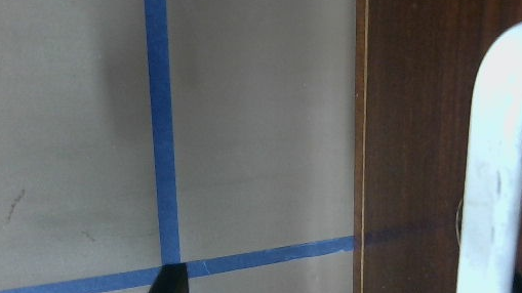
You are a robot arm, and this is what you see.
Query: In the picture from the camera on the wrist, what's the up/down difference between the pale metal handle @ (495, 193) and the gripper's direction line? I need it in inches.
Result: In the end effector frame, the vertical misalignment between the approach axis and the pale metal handle @ (495, 193) is 1.4 inches up.
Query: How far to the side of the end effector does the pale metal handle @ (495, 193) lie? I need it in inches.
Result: The TCP must translate sideways to align with the pale metal handle @ (495, 193), by 1.7 inches to the right.
